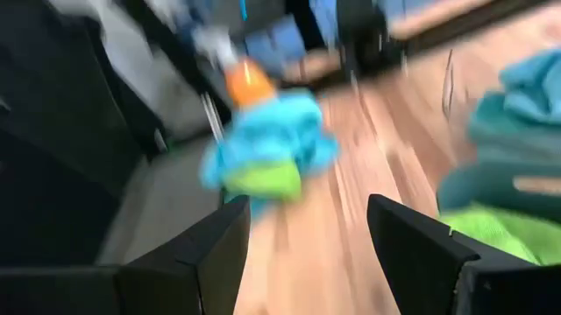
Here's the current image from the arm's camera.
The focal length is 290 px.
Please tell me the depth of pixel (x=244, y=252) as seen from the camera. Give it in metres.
0.096m

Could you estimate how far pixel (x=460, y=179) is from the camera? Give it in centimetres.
28.5cm

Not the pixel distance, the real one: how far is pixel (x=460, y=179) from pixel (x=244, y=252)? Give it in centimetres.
26.8cm

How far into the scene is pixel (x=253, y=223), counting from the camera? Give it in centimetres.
51.6cm

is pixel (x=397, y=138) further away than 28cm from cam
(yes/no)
Yes

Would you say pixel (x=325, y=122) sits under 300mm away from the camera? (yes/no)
No

